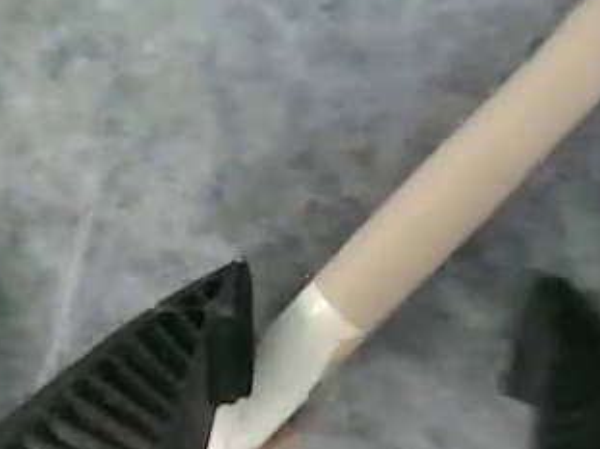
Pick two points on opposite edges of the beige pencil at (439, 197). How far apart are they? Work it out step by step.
Real size: about 1.4 cm
Endpoints: (413, 173), (474, 230)
Size in pixels = sqrt((474 - 413)^2 + (230 - 173)^2) = 83 px
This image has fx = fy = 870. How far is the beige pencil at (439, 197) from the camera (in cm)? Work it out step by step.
Depth = focal length * real size / size in pixels = 870 * 1.4 / 83 = 14.7 cm
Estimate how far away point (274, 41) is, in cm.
16.8
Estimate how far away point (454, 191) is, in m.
0.147
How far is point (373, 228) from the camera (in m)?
0.151
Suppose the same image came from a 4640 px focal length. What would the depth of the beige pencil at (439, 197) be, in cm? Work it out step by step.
Depth = focal length * real size / size in pixels = 4640 * 1.4 / 83 = 78.3 cm
